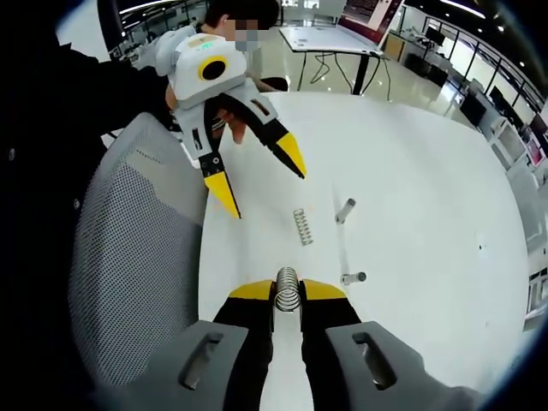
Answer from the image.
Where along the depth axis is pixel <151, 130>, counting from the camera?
approx. 7.8 in
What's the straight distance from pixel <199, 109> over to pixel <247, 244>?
approx. 7.4 in
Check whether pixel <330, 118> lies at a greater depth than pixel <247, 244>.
yes
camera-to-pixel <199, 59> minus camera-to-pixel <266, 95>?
approx. -13.2 in
